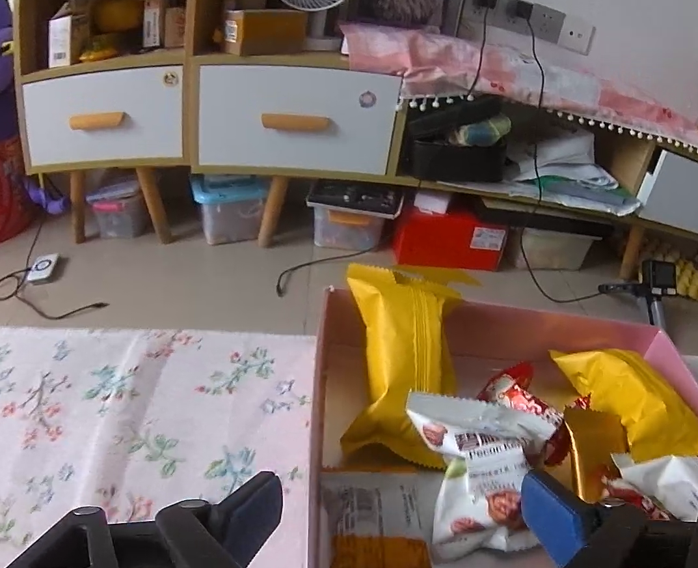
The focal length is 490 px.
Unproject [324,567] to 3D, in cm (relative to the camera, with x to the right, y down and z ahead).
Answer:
(-1.3, 11.4, 17.4)

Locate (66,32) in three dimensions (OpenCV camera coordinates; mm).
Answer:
(-550, -504, 730)

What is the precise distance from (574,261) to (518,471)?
1.00 m

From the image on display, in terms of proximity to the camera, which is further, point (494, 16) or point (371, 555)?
point (494, 16)

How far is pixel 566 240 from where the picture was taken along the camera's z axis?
1.02 metres

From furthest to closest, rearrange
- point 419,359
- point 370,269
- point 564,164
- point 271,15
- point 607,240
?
point 607,240, point 564,164, point 271,15, point 370,269, point 419,359

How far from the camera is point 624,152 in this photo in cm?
94.1

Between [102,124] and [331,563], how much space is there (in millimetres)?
895

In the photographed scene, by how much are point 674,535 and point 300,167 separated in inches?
34.91

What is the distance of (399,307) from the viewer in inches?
10.33

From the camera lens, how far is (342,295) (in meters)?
0.29

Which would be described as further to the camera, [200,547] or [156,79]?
[156,79]

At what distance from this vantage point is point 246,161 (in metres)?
0.89

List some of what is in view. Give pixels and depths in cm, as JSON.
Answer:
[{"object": "floral cloth", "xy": [76, 406], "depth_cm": 25.6}]

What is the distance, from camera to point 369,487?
0.22 meters

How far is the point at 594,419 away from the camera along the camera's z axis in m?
0.23

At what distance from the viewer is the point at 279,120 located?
83.6cm

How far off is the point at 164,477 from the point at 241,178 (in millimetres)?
836
